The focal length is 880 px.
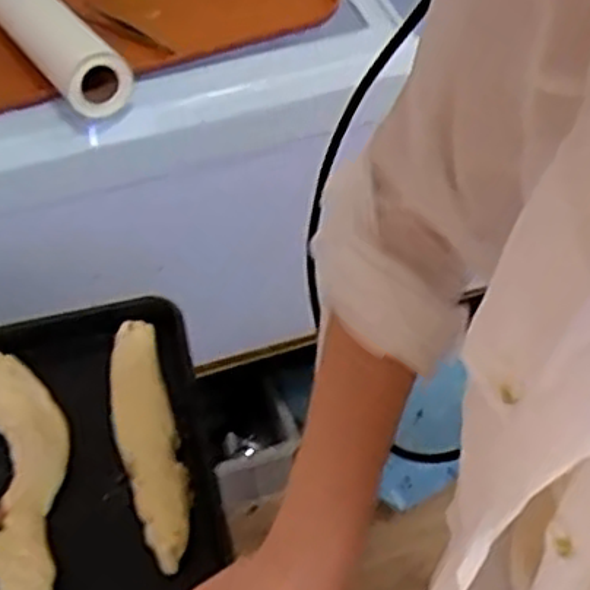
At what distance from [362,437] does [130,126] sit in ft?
1.60

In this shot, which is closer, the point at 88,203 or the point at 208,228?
the point at 88,203

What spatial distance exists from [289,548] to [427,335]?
0.13m

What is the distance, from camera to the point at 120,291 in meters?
0.96

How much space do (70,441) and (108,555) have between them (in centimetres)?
10.1

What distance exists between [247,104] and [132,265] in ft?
0.71

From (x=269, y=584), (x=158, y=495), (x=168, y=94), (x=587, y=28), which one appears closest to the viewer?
(x=587, y=28)

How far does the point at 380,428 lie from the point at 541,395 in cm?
22.8

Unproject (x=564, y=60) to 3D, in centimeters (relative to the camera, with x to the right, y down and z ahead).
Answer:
(9.0, -7.8, 29.5)

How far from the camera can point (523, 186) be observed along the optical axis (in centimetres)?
34.1

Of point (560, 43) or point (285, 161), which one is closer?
point (560, 43)

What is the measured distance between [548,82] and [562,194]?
0.181 ft

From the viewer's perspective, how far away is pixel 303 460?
0.45m

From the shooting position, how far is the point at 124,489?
0.64m

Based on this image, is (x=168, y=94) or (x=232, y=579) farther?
(x=168, y=94)

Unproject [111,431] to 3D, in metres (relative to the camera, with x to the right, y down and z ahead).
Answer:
(-0.142, 0.106, 0.677)

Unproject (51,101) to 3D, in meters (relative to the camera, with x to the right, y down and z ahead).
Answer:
(-0.234, -0.186, 0.849)

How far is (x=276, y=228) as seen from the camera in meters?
1.05

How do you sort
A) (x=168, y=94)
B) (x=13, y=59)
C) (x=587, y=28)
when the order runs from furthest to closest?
(x=13, y=59), (x=168, y=94), (x=587, y=28)

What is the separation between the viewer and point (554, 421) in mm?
224

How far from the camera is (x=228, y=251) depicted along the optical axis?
1.03m

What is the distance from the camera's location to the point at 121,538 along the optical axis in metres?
0.62

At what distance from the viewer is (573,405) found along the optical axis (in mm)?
222
